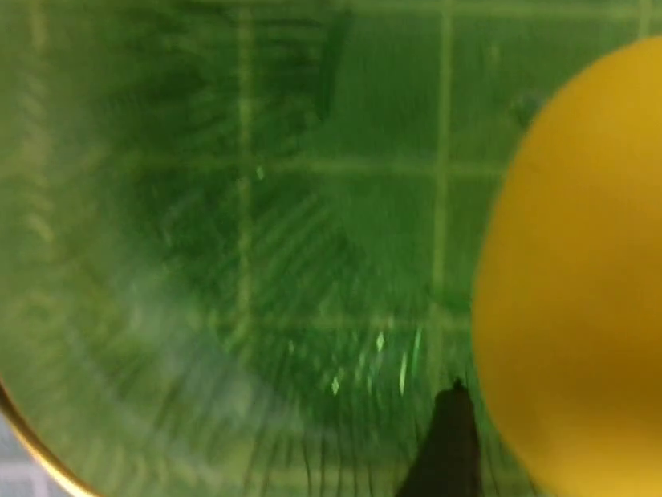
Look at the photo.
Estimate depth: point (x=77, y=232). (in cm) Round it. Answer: 17 cm
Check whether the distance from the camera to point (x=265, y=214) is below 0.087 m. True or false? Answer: false
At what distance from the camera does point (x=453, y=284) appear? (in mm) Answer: 183 mm
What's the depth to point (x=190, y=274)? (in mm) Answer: 181 mm
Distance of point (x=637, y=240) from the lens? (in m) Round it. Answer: 0.14 m
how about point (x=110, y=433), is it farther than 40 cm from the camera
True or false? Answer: false
